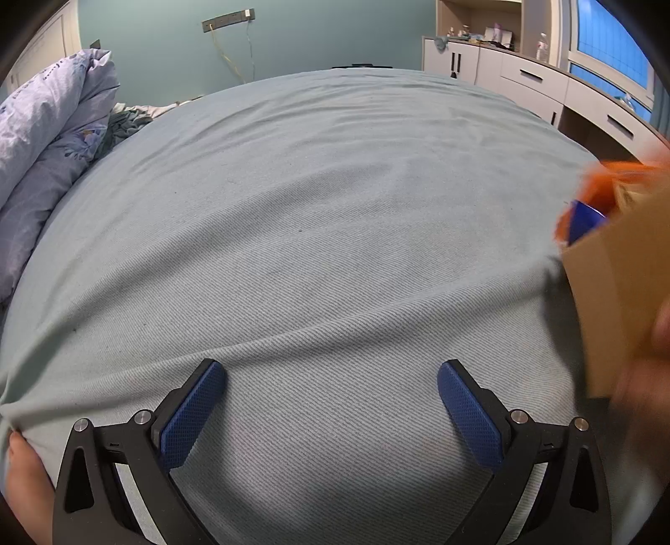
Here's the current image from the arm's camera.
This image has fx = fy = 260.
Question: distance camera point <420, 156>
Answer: approximately 21.9 cm

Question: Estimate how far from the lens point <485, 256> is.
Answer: approximately 13.9 cm

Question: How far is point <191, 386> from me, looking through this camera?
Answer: approximately 8.3 cm

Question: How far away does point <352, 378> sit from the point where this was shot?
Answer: approximately 10.3 cm

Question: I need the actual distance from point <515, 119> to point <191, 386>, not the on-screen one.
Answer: approximately 65.2 cm

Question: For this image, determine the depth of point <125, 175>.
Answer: approximately 27.3 cm

